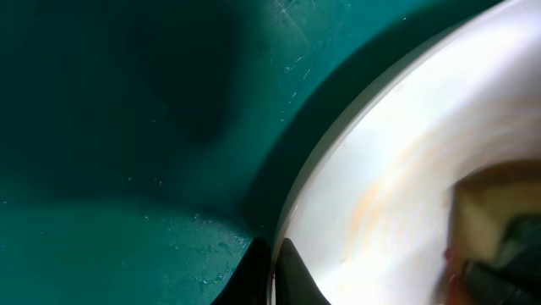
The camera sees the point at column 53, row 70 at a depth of 6.6 centimeters.
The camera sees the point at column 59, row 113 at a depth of 7.0 centimeters.
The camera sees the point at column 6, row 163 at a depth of 7.2 centimeters.
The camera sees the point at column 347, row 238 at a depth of 10.9 centimeters.
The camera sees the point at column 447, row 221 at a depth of 11.9 centimeters.
